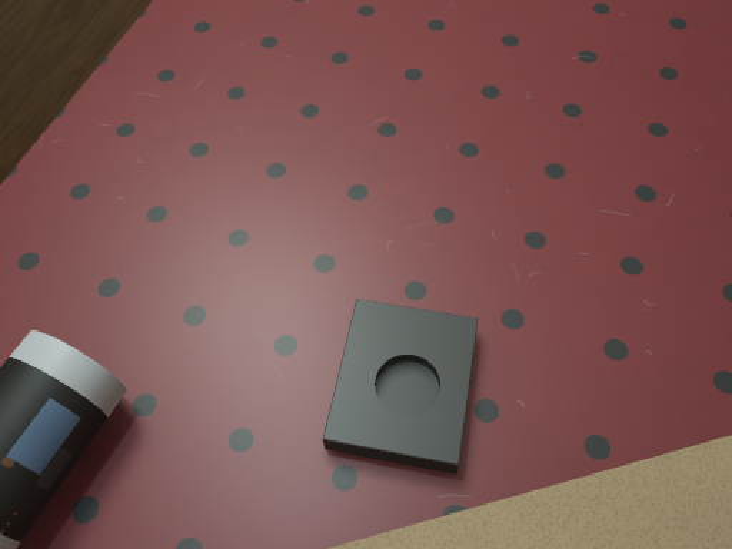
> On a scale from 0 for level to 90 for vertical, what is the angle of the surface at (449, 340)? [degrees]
0
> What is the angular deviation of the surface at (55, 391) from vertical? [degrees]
58
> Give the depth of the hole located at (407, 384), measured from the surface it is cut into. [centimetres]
0.8
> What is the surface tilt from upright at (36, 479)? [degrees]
21
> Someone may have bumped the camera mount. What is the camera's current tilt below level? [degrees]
58
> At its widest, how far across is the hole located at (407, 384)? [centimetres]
3.2
